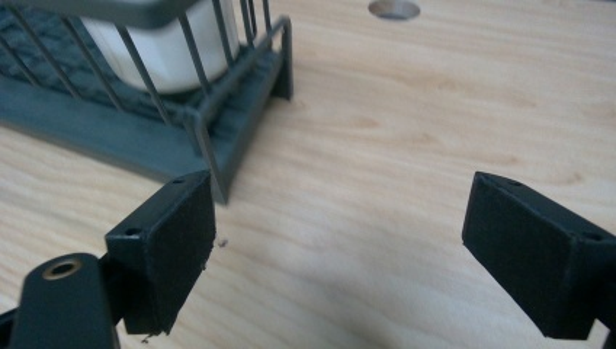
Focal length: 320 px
Input: What's the z-distance of the surface at column 260, row 261 from the camera? Report lengths in centimeters. Tell me briefly.
Output: It's 15.0 centimeters away.
Input: camera to the white cup at column 170, row 54 distance pls
Report lengths in centimeters. Tell me briefly.
Output: That's 13.5 centimeters.
Input: Which is at a greater distance from the camera, the surface at column 532, row 112 or the surface at column 334, row 34? Tell me briefly.
Output: The surface at column 334, row 34, it's more distant.
Input: how far is the white cup at column 170, row 54 from the surface at column 478, row 34 in real life
Report lengths in centimeters. Tell me briefly.
Output: approx 26.1 centimeters
